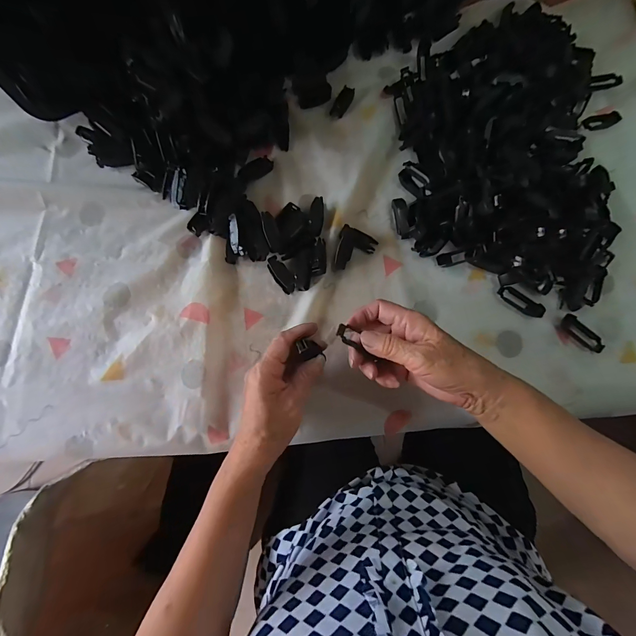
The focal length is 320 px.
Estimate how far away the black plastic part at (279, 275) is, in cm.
40.3
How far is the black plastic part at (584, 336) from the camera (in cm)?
38.5
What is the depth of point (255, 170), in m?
0.427
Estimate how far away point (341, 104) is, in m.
0.457
